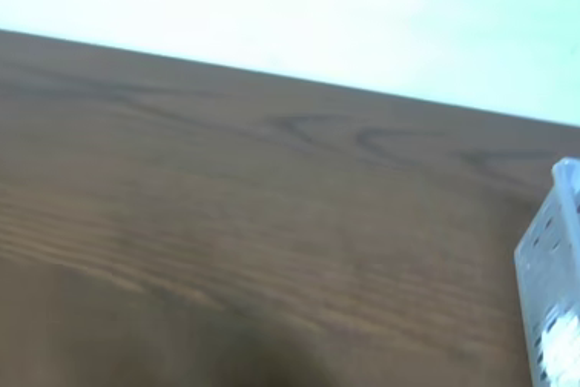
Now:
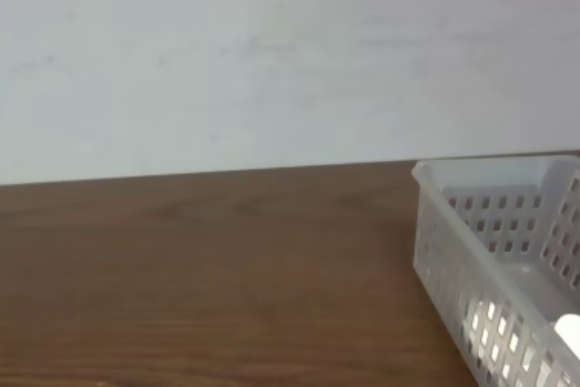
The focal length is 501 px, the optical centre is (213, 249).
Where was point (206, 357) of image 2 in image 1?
[293, 293]
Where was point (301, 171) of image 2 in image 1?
[431, 107]
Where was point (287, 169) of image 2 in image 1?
[417, 102]
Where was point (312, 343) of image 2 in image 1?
[392, 306]
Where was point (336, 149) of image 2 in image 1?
[477, 93]
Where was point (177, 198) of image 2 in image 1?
[297, 110]
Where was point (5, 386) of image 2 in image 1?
[117, 272]
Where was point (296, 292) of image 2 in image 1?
[391, 249]
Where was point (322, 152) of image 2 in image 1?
[461, 92]
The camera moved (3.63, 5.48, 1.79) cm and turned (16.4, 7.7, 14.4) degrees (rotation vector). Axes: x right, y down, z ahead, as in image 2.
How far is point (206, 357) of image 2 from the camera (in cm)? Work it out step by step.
In image 1: (293, 293)
Lens distortion: small
Without the rotation = (293, 293) rotated by (-16.4, -7.7, -14.4) degrees = (256, 428)
Parallax in y = 428 - 357 = 71 px
Pixels from centre = 428 - 249 = 179 px
Depth = (focal length * move down - pixels from centre * move ahead) / parallax = (501 * 5.48 - 179 * 1.79) / 71 = (2745.48 - 320.41) / 71 = 2425.07 / 71 = 34.2 cm
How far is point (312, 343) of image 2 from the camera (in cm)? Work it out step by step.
In image 1: (392, 306)
Lens distortion: small
Without the rotation = (392, 306) rotated by (-16.4, -7.7, -14.4) degrees = (355, 413)
Parallax in y = 413 - 343 = 70 px
Pixels from centre = 413 - 249 = 164 px
Depth = (focal length * move down - pixels from centre * move ahead) / parallax = (501 * 5.48 - 164 * 1.79) / 70 = (2745.48 - 293.56) / 70 = 2451.92 / 70 = 35.0 cm
